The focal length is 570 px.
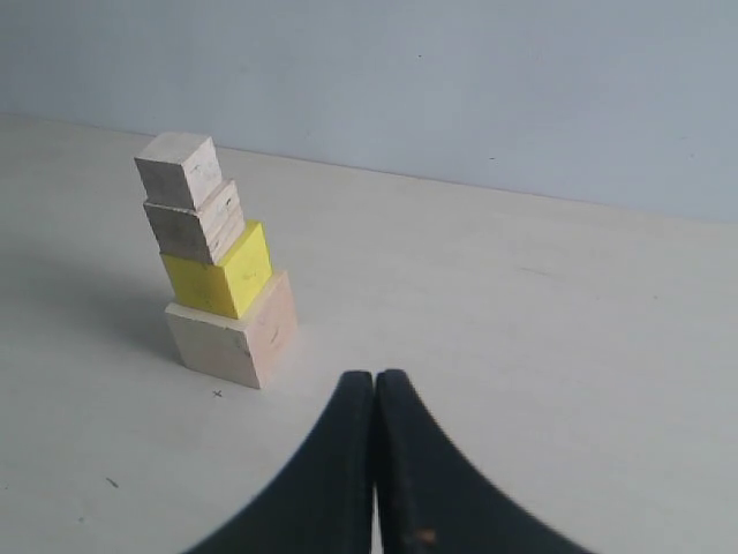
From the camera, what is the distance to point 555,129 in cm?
64.3

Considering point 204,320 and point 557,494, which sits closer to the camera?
point 557,494

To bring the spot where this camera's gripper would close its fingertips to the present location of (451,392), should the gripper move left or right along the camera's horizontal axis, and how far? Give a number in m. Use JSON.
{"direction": "right", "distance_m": 0.073}

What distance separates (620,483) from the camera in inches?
17.15

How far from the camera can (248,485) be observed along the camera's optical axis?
45.3 centimetres

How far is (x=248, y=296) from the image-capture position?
1.583ft

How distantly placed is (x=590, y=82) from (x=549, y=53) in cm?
5.3

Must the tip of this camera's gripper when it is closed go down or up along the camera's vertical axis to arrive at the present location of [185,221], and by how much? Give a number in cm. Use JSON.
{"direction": "up", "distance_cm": 5.9}

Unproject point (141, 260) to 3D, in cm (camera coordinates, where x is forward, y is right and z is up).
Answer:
(66.3, -26.2, -0.6)

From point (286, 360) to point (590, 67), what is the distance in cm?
42.4

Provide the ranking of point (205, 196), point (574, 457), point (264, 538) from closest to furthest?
1. point (264, 538)
2. point (205, 196)
3. point (574, 457)

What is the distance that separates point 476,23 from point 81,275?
1.689ft

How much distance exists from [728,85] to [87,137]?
0.85 meters

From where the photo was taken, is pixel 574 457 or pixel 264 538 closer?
pixel 264 538

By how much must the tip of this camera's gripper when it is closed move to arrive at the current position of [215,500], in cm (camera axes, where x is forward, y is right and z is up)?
(32.5, -12.0, -15.7)

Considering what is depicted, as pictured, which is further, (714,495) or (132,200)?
(132,200)

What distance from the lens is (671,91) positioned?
0.57 meters

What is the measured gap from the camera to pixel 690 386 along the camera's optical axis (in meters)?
0.49

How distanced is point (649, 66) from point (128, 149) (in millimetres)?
698

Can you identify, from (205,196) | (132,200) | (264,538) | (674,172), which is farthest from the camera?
(132,200)

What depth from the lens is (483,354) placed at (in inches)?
20.95

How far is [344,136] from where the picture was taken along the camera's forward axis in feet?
2.47

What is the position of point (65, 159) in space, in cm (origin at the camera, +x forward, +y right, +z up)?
(84.3, -44.4, 14.0)

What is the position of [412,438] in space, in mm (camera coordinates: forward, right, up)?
(88, 7, -28)

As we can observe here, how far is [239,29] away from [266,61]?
48 mm

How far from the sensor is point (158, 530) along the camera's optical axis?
1.412ft

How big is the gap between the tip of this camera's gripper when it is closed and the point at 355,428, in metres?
0.03
